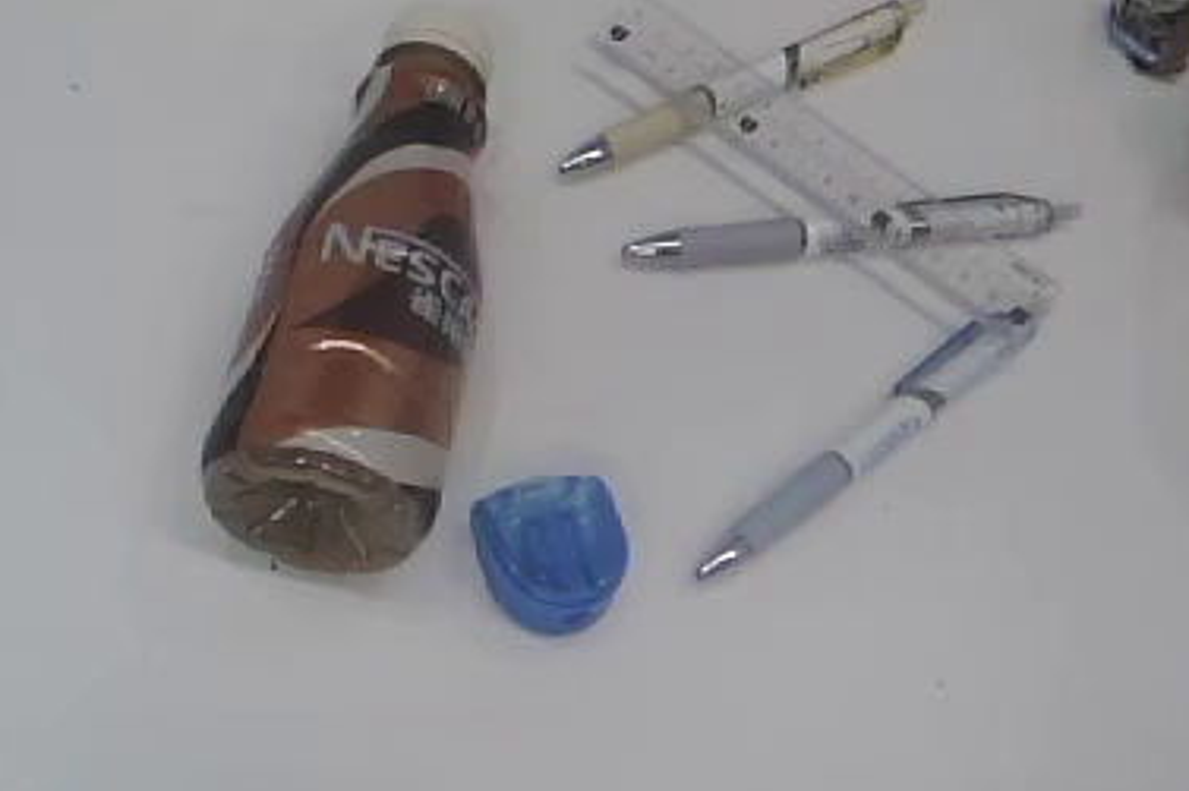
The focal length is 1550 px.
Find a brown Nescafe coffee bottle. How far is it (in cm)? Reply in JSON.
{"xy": [326, 442], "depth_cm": 35.2}
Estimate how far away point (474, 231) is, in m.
0.410
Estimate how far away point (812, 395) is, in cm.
44.9
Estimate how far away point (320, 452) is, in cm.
35.1
